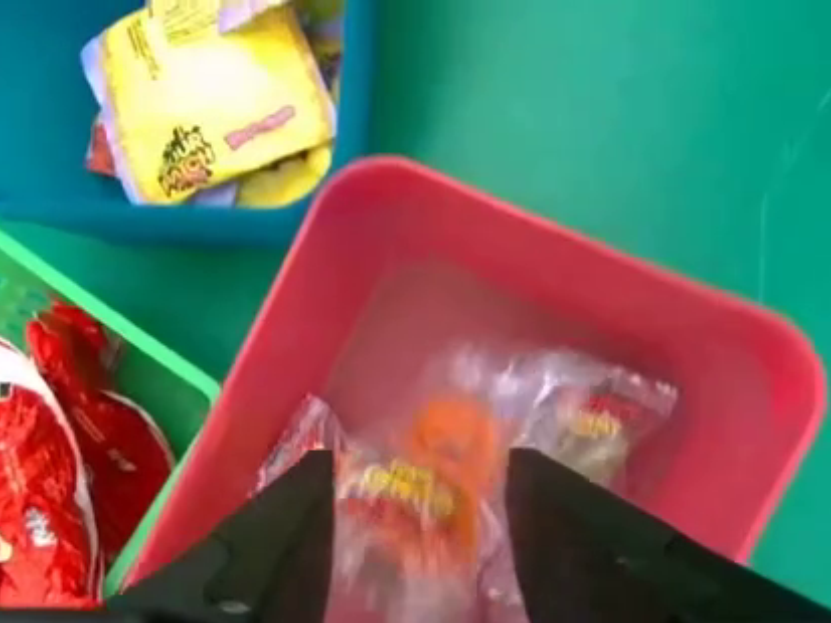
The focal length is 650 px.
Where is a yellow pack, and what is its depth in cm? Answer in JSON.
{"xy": [214, 101], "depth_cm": 21.8}
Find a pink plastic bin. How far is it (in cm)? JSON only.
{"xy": [423, 268], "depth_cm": 22.0}
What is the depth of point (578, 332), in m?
0.201
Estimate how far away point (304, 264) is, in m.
0.172
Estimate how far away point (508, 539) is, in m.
0.204
